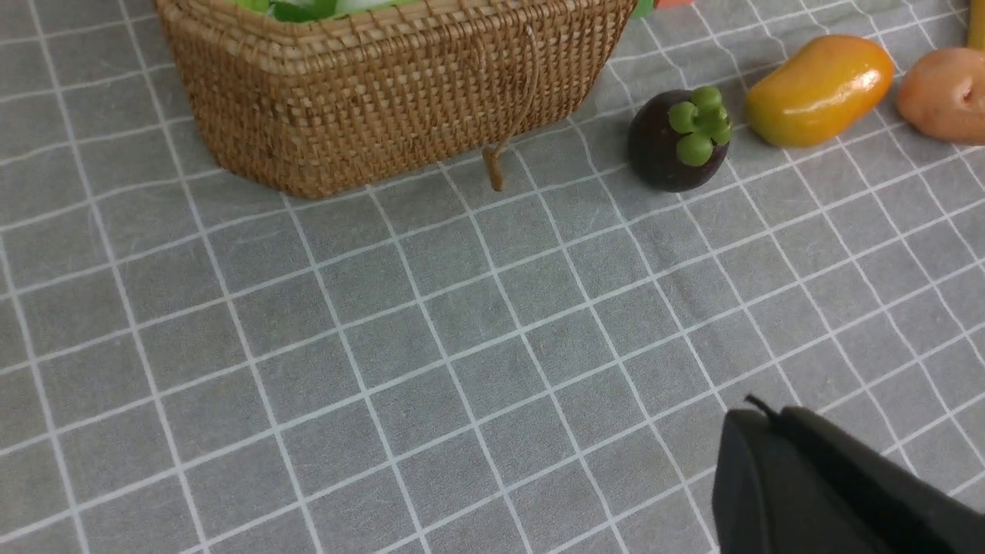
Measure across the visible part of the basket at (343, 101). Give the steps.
True span: about 23.3 cm
Edges: (188, 99), (583, 99)
Apparent span = 583 - 188 = 395 px
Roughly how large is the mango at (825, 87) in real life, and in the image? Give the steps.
True span: about 10.5 cm
Edges: (762, 138), (878, 45)
Apparent span = sqrt((878 - 762)^2 + (138 - 45)^2) = 149 px
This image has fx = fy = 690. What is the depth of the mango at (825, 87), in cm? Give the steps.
Depth = focal length * true span / apparent span = 690 * 10.5 / 149 = 48.6 cm
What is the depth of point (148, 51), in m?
0.428
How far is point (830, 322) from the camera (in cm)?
46.5
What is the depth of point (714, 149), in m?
0.432
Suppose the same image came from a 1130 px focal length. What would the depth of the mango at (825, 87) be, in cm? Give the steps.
Depth = focal length * true span / apparent span = 1130 * 10.5 / 149 = 79.6 cm
